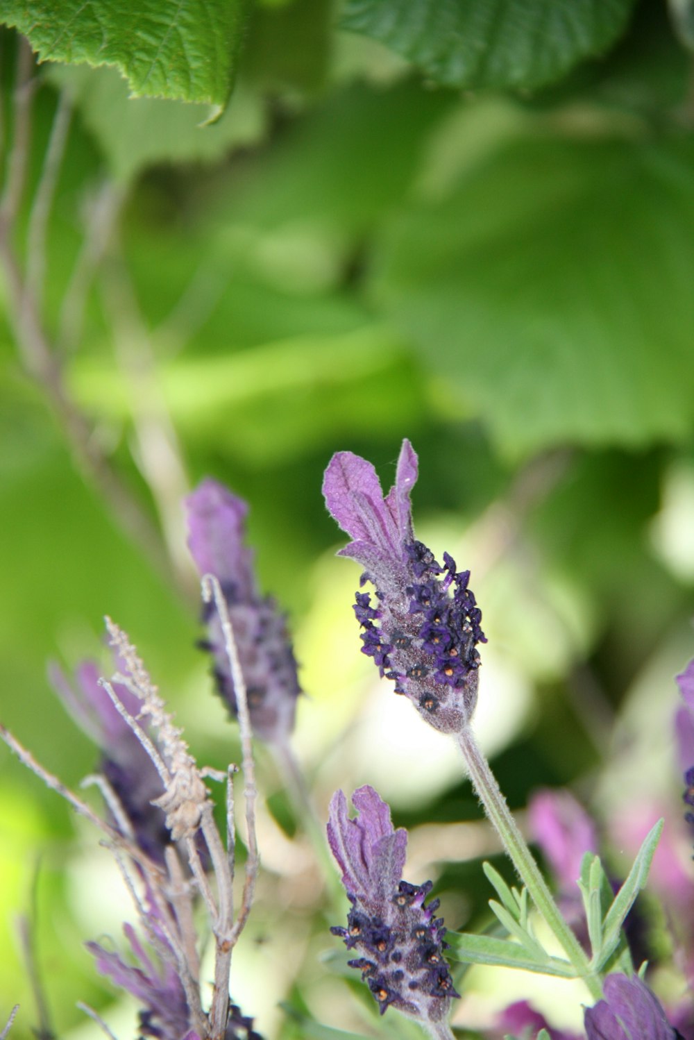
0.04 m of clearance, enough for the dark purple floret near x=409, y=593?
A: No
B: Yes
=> B: Yes
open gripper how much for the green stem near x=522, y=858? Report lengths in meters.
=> 0.003 m
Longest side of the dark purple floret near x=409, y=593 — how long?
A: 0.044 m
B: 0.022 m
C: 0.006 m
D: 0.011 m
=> A: 0.044 m
